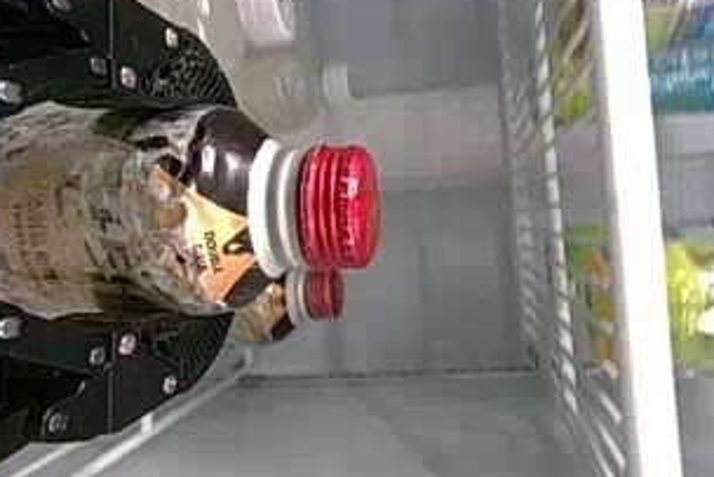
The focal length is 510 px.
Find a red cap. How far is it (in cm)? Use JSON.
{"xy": [341, 189], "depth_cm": 15.5}
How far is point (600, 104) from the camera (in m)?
0.159
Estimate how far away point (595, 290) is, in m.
0.220
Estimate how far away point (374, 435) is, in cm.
35.2
